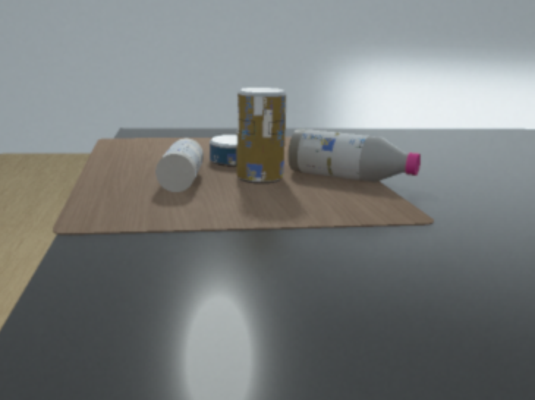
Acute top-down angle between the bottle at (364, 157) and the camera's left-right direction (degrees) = 27
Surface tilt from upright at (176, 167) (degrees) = 0
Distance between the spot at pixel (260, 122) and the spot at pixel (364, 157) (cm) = 14.8
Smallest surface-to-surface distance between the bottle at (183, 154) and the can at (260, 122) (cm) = 4.8
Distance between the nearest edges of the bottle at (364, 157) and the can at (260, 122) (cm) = 1.4
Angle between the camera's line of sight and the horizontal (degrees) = 16
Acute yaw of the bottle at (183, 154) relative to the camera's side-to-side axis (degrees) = 90
